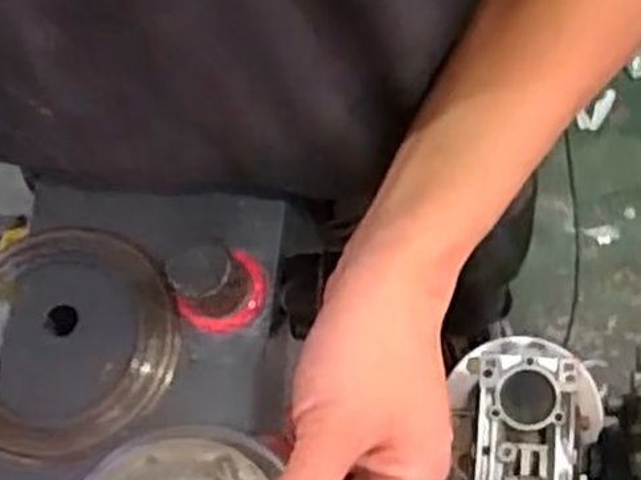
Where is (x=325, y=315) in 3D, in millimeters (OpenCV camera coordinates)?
(3, 29, 352)

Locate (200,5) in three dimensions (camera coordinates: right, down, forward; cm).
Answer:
(-3.7, -7.4, 30.5)

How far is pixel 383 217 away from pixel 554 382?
0.324 m

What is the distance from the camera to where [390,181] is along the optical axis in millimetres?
371

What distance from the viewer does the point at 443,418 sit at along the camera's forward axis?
0.358 metres

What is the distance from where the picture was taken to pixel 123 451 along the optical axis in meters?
0.378

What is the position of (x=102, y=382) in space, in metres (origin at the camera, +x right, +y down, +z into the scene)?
(-0.090, 0.061, 0.400)

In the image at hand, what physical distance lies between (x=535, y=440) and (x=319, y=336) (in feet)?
1.134

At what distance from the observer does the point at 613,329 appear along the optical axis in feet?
4.215

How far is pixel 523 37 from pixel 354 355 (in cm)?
14.3

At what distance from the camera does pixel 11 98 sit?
14.50 inches

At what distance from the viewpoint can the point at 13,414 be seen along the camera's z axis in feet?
1.302

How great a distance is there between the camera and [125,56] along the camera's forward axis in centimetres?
31.1

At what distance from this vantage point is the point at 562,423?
0.620 meters

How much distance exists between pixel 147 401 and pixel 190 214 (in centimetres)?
8.3

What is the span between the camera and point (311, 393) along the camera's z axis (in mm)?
338
